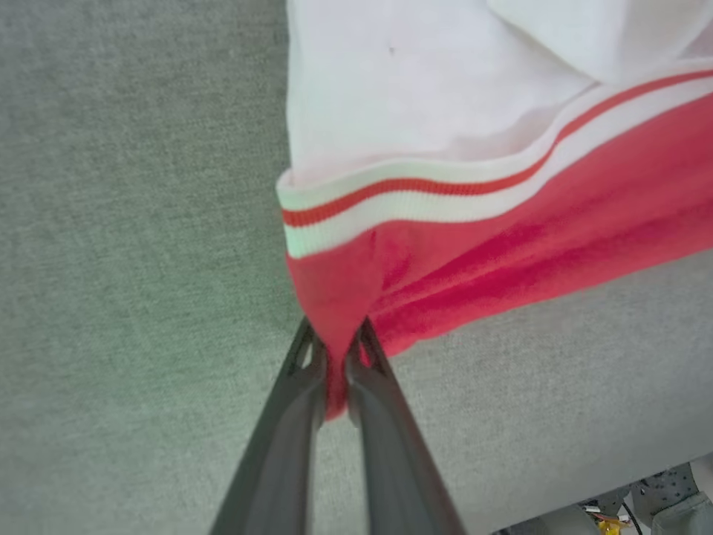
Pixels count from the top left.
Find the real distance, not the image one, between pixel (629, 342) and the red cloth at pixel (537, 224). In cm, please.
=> Approximately 7.3 cm
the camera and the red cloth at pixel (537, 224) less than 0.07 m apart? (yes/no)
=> No
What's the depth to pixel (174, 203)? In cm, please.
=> Approximately 10.8 cm
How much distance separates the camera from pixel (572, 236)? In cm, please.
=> Approximately 12.7 cm
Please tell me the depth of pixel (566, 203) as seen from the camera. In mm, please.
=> Approximately 121 mm
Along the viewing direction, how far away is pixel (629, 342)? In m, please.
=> Approximately 0.149 m
